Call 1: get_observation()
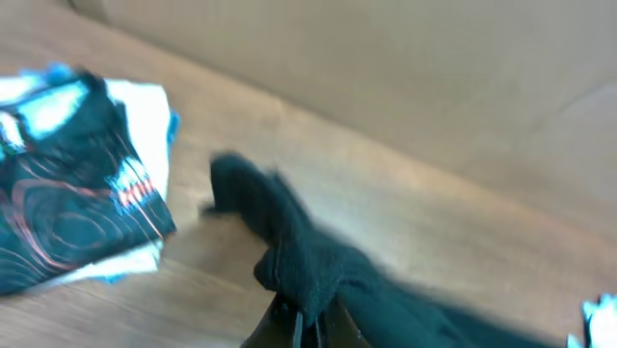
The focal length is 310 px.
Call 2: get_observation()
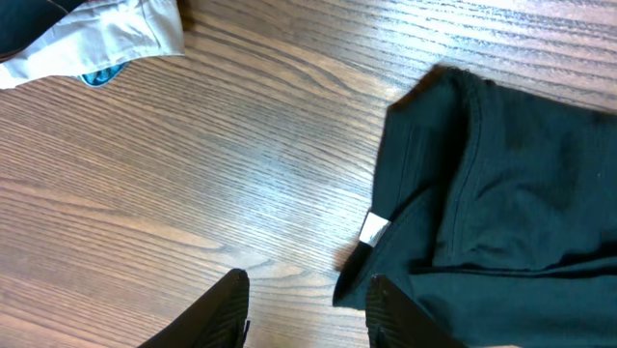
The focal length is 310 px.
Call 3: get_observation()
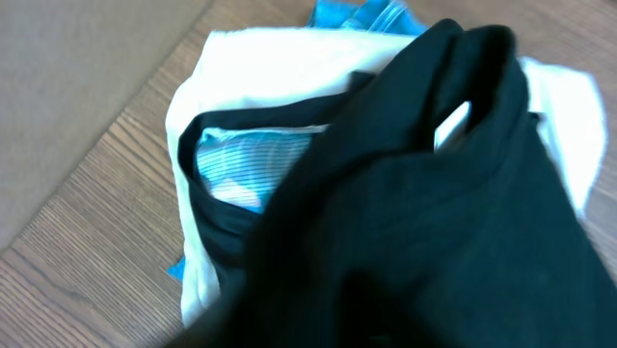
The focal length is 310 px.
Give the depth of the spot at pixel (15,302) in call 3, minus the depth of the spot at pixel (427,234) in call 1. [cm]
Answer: -33.3 centimeters
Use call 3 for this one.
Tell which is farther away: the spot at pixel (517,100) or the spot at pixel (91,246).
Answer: the spot at pixel (91,246)
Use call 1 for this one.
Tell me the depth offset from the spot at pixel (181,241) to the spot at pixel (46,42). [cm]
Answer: 7.4 centimeters
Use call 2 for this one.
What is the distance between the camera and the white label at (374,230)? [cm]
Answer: 22.8 centimeters
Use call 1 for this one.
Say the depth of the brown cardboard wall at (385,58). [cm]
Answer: 52.0 centimeters
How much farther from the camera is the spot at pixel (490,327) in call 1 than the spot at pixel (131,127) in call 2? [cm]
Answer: 36.9 centimeters
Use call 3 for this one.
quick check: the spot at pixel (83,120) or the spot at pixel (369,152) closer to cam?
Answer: the spot at pixel (369,152)
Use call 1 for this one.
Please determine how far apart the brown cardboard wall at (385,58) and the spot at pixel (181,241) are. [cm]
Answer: 44.1 centimeters
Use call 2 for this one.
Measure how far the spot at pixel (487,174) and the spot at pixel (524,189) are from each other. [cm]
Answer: 2.8 centimeters
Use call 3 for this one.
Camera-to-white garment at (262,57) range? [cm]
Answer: 20.9 centimeters
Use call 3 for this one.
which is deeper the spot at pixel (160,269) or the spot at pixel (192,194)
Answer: the spot at pixel (160,269)
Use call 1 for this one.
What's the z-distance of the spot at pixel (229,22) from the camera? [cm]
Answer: 54.1 centimeters
